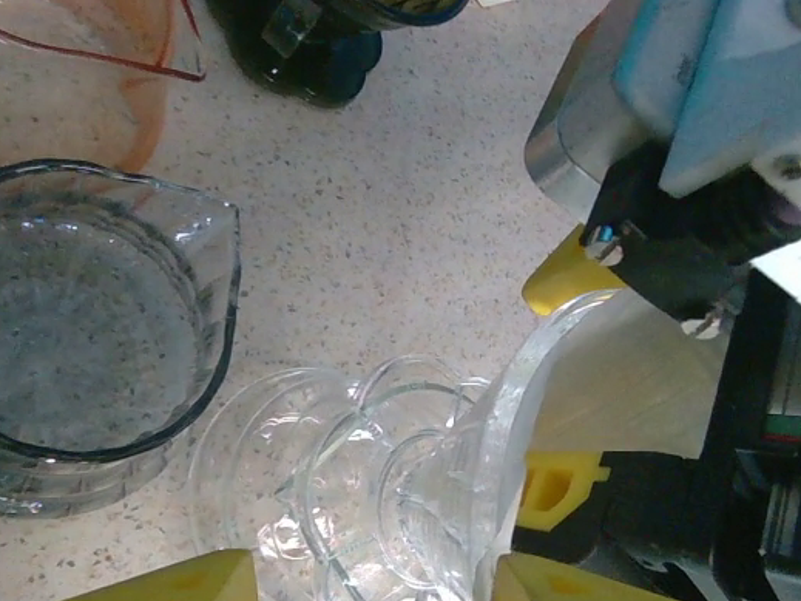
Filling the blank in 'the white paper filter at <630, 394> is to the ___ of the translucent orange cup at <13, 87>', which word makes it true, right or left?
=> right
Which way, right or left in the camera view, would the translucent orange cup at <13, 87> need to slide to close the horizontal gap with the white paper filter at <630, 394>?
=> right
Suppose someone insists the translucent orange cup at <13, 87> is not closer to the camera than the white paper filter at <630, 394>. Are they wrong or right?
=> right
